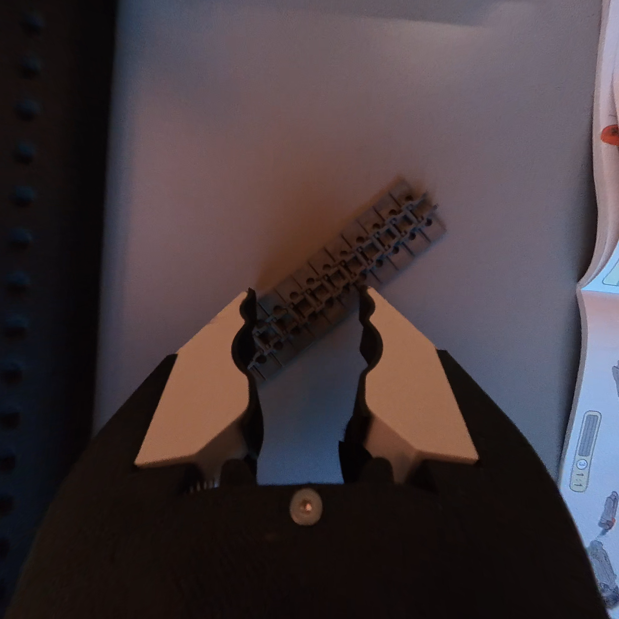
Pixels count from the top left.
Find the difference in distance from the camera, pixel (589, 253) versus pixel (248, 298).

Looks like 1.4 in.

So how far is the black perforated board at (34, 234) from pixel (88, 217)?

The distance is about 1.0 in.

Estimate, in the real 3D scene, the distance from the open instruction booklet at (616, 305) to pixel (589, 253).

Roughly 1.3 in in a straight line.

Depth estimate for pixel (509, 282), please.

Pixel (509, 282) sits about 6.2 in away.

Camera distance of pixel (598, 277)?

Roughly 5.8 in.

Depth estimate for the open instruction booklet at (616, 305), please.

6.0 in.

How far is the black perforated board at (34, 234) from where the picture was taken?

Its depth is about 5.5 in.

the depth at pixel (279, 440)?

Its depth is about 6.2 in.

